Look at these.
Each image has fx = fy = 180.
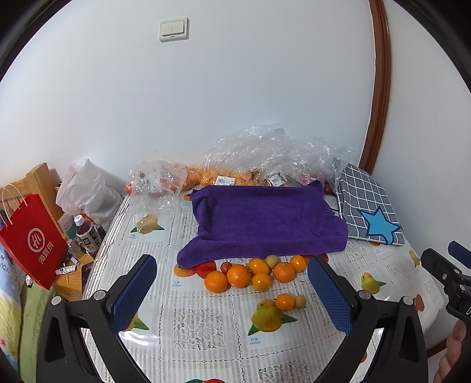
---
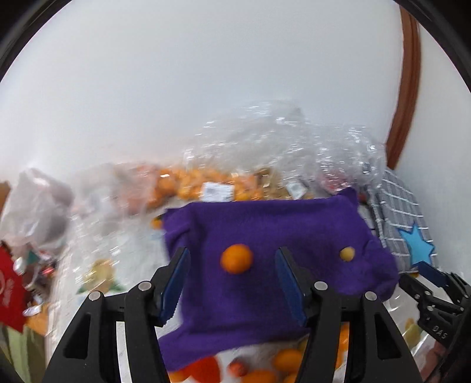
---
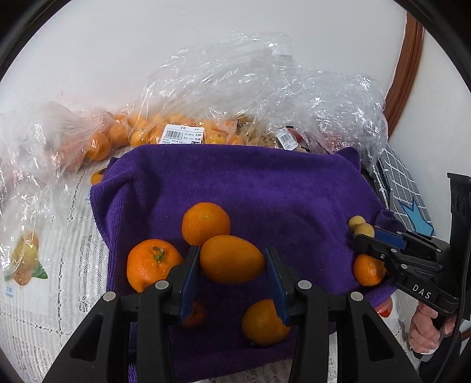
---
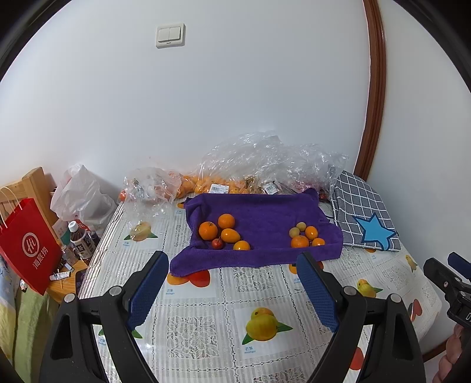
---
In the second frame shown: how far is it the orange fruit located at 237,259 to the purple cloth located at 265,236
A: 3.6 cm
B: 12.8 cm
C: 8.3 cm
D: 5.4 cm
C
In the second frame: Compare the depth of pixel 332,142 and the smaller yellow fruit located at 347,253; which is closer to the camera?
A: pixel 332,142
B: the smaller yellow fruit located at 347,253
B
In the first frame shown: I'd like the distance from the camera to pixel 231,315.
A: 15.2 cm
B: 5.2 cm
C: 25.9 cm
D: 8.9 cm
C
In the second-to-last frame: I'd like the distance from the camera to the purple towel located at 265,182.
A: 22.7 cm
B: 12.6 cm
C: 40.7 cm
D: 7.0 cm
A
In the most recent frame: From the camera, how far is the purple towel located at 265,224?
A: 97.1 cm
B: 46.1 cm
B
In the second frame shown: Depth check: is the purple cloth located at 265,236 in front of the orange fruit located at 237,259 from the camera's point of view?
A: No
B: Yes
A
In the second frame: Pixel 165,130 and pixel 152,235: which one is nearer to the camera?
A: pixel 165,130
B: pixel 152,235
B
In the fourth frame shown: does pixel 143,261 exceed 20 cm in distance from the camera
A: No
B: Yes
B
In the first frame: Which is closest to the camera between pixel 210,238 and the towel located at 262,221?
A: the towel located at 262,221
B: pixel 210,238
B
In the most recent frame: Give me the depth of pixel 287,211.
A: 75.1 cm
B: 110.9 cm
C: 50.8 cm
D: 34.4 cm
C
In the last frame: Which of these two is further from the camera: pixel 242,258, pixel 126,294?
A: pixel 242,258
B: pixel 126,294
A
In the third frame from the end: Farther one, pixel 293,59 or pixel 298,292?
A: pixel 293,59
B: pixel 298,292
A
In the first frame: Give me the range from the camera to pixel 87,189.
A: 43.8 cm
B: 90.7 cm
A
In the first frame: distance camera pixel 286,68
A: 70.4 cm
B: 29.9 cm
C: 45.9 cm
C
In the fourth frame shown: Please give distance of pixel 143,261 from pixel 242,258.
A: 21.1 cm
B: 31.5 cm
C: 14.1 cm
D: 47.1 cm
A
